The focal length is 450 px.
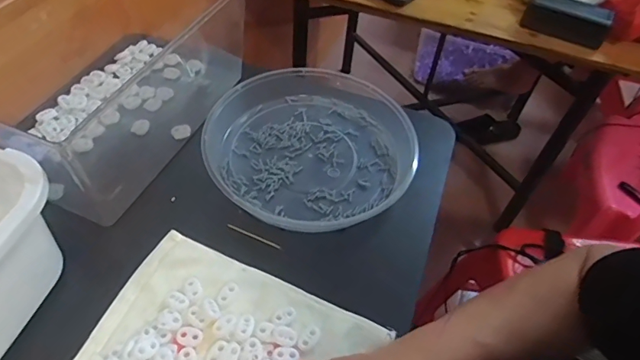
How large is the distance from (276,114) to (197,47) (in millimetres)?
165

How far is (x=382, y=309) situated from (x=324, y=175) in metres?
0.157

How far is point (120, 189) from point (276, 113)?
205 mm

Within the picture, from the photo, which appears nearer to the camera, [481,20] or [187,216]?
[187,216]

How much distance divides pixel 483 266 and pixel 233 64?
570 millimetres

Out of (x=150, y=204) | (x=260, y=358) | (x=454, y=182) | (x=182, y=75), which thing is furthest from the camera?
(x=454, y=182)

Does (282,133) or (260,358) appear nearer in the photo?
(260,358)

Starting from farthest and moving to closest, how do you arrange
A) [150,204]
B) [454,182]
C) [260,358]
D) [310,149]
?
1. [454,182]
2. [310,149]
3. [150,204]
4. [260,358]

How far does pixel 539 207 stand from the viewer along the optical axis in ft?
4.420

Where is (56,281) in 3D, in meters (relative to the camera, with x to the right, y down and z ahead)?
(-0.242, 0.093, 0.418)

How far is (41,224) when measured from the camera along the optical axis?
40.2 centimetres

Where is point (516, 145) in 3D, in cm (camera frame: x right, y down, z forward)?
(72.4, -13.1, 167.5)

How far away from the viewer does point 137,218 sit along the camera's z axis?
0.466m

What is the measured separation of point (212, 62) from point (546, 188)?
1.087 metres

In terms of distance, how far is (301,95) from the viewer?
1.929 ft

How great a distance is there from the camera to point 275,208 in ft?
1.568

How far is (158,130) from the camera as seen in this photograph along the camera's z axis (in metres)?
0.537

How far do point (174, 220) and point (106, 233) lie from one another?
0.066 meters

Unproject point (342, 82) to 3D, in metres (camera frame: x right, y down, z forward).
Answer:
(0.029, -0.127, 0.580)

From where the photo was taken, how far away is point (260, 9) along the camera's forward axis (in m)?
1.199

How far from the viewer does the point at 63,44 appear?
55.9 centimetres

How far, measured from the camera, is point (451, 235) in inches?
54.78

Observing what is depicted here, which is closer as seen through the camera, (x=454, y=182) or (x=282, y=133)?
(x=282, y=133)
